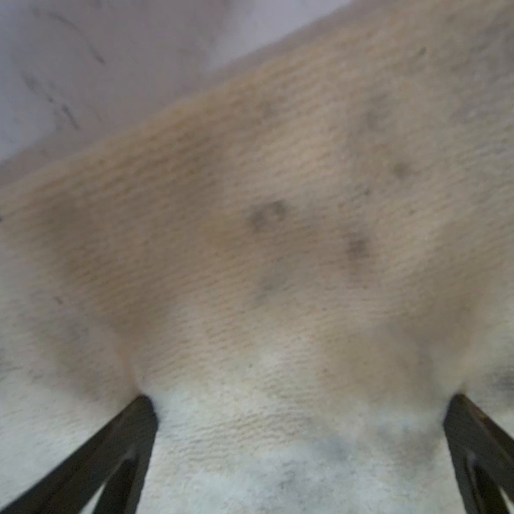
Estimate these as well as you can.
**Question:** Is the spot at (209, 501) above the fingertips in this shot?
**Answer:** No.

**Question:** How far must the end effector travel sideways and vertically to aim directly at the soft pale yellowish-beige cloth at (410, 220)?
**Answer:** Go 1.2 in right and 2.4 in up.

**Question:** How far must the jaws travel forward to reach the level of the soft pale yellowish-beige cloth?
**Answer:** 0.3 in or so.

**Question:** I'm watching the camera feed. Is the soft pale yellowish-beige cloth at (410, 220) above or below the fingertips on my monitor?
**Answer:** In the picture, the soft pale yellowish-beige cloth at (410, 220) is above the fingertips.

